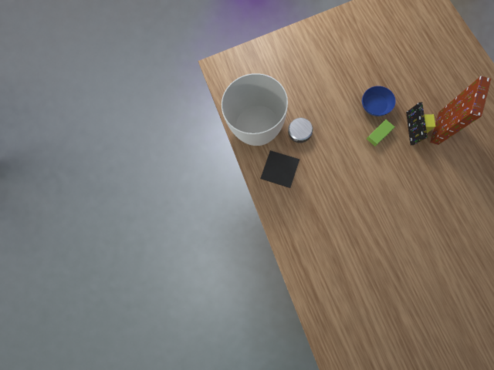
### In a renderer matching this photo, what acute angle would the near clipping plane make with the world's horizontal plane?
Approximately 14°

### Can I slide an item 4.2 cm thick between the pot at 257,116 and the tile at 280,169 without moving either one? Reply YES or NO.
NO

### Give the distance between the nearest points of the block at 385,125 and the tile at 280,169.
Approximately 24.1 cm

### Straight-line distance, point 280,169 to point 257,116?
Approximately 21.6 cm

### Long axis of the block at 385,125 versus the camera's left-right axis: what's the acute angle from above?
Approximately 43°

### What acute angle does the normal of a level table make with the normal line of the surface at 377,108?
Approximately 0°

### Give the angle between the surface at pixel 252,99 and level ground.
Approximately 76°

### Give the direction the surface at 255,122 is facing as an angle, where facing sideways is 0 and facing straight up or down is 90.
Approximately 90°

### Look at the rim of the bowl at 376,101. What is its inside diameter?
Approximately 10.8 cm

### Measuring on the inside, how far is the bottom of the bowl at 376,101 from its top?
Approximately 2.9 cm

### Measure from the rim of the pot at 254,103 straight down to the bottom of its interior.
Approximately 16.1 cm

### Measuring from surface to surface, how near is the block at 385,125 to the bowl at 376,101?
Approximately 1.6 cm

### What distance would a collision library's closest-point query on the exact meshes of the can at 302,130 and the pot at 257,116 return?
Approximately 2.5 cm

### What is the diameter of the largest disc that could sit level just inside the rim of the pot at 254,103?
Approximately 20.1 cm

